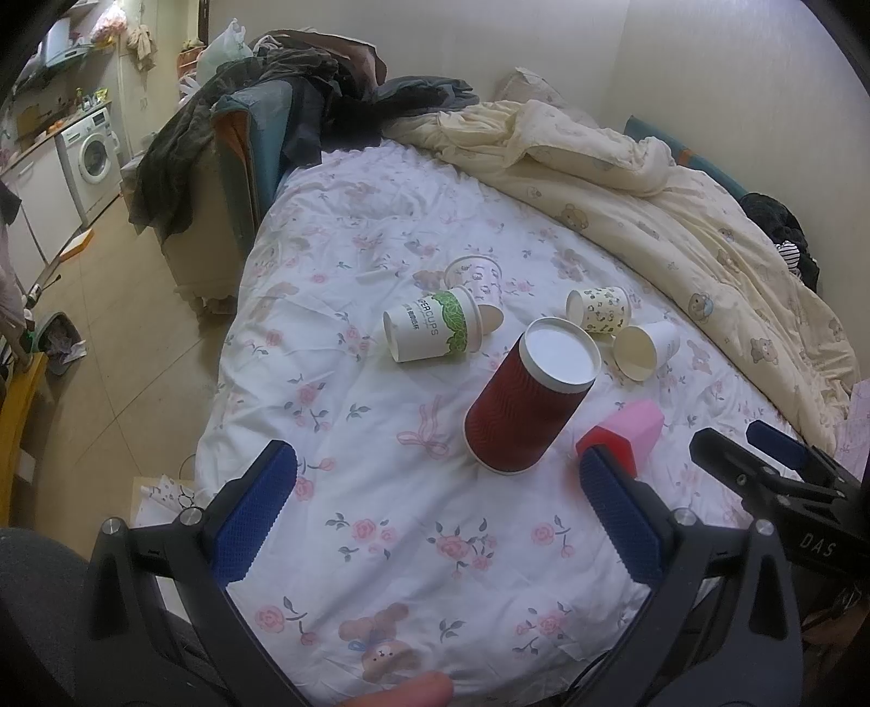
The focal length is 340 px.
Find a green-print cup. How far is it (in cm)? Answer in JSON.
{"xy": [442, 322], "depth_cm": 30.9}
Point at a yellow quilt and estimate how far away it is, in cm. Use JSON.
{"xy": [663, 217], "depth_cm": 58.0}
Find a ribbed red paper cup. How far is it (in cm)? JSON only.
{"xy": [548, 371], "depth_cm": 19.9}
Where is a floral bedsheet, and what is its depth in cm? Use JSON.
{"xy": [403, 558], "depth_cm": 21.2}
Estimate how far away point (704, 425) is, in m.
0.330
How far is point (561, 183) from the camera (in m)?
0.564
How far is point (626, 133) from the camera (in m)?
1.164
